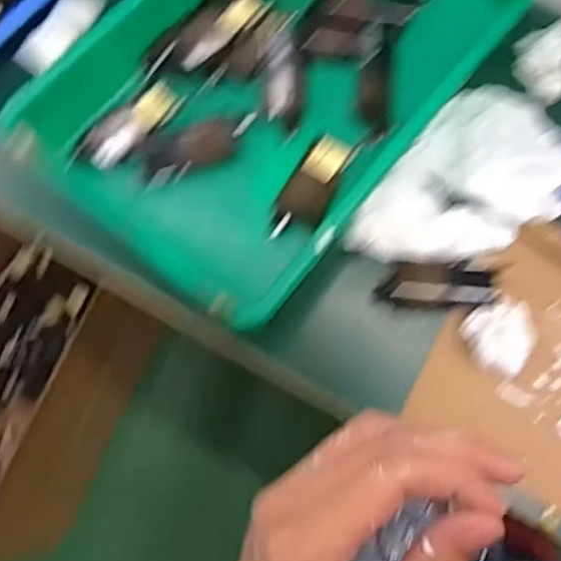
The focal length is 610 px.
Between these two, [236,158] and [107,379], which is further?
[107,379]

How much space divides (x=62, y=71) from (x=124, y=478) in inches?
38.62

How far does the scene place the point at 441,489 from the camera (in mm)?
213

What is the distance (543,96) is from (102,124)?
36.1cm

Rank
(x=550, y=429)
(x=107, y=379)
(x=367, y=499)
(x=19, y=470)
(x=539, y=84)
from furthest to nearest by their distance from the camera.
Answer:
(x=107, y=379), (x=19, y=470), (x=539, y=84), (x=550, y=429), (x=367, y=499)

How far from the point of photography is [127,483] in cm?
128.9

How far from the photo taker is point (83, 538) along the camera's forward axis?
124.9cm

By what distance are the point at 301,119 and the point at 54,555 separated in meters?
1.04

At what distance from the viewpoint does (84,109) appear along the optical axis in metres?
0.49

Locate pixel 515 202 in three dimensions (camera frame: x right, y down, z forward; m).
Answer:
(0.179, -0.060, 0.433)

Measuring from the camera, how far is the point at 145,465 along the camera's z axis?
1303 millimetres

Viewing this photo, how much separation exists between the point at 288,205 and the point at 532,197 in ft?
0.61

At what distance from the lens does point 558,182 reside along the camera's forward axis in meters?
0.42

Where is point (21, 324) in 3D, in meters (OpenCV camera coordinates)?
(-0.469, 0.069, 1.249)

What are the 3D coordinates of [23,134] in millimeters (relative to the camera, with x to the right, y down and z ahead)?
(-177, -107, 455)

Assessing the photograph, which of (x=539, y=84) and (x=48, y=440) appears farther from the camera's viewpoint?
(x=48, y=440)

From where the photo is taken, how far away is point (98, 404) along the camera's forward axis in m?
1.17

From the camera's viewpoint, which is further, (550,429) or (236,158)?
(236,158)

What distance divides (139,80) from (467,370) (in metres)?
0.35

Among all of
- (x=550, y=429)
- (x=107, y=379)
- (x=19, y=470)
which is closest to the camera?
(x=550, y=429)

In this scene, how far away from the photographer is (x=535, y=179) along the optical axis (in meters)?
0.43

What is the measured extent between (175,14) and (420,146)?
234 mm

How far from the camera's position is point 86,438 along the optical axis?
115.9 cm
